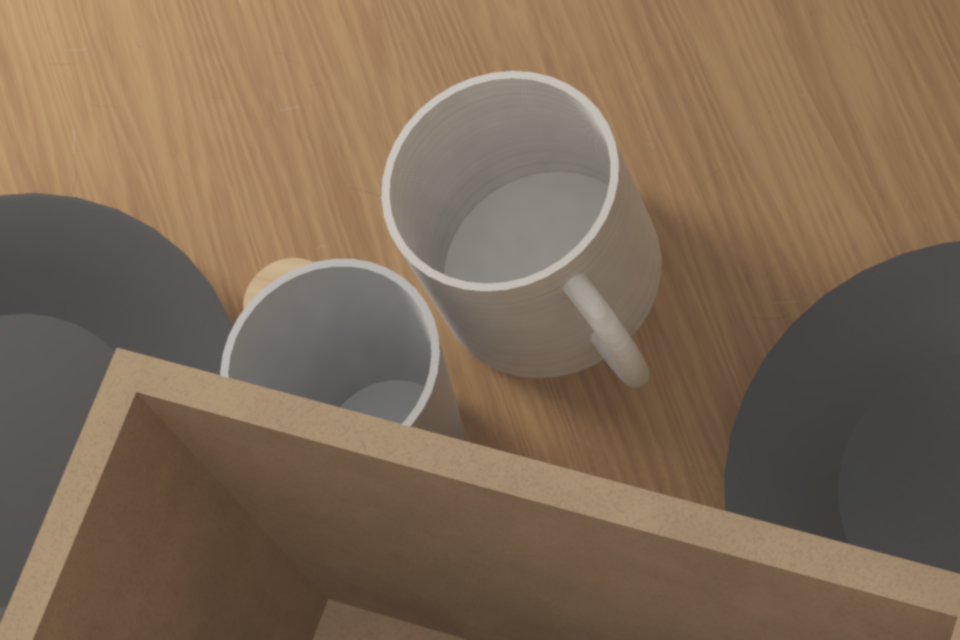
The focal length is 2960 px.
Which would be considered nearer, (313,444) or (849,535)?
(313,444)

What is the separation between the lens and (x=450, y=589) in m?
1.057

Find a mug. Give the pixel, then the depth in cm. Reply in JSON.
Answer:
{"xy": [515, 216], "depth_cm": 119.2}

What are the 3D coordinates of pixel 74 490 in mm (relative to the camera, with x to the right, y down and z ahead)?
(-130, 55, 945)

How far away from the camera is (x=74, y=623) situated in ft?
3.122

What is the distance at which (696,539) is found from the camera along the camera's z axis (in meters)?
0.887

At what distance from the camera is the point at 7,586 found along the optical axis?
1.181 meters

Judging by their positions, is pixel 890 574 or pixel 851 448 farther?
pixel 851 448

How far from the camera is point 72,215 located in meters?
1.225

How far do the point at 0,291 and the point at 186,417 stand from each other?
29.4 centimetres

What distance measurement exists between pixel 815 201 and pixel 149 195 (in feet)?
0.925

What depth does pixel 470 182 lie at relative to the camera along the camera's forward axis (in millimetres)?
1182

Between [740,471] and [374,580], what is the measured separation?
14.5 centimetres

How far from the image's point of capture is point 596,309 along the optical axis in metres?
1.087

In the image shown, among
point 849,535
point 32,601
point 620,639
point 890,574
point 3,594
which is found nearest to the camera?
point 890,574

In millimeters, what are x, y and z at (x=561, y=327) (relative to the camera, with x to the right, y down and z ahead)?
(31, 3, 1125)

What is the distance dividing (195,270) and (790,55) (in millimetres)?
256

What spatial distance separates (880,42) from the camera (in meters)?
1.187
